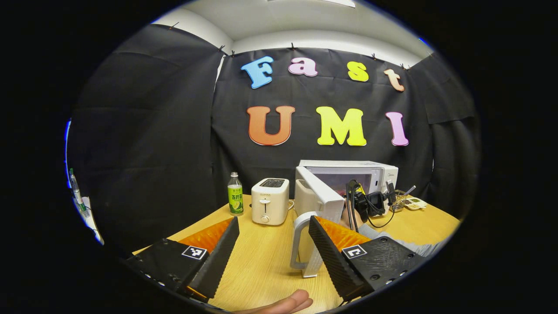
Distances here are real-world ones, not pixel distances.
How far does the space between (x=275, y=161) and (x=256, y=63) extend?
94.4cm

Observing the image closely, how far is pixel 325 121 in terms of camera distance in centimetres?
86.2

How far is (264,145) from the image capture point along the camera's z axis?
898mm

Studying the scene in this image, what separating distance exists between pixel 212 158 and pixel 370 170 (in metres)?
0.93

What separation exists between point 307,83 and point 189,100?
0.83 m

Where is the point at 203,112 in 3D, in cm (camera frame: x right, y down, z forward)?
(-50.5, -36.3, 80.9)

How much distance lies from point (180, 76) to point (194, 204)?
950 millimetres

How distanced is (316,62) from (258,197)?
46.41 inches

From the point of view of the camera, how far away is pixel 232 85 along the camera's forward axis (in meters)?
0.91

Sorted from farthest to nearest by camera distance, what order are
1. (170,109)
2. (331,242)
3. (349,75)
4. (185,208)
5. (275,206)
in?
(349,75)
(185,208)
(170,109)
(275,206)
(331,242)

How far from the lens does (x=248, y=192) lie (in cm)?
92.5

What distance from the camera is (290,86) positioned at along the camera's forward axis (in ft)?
2.91

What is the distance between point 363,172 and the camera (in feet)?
1.47

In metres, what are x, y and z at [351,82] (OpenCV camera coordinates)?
(0.573, -0.675, 0.821)

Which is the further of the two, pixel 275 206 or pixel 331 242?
pixel 275 206

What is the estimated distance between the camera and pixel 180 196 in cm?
64.9

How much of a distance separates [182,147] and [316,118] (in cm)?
86.8

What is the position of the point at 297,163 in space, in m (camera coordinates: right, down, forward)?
(0.125, 0.034, 0.886)

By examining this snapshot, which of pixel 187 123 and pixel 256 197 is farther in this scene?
pixel 187 123

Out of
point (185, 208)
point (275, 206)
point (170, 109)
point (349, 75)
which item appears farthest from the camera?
point (349, 75)

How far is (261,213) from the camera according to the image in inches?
17.68

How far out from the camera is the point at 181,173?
66.8 centimetres
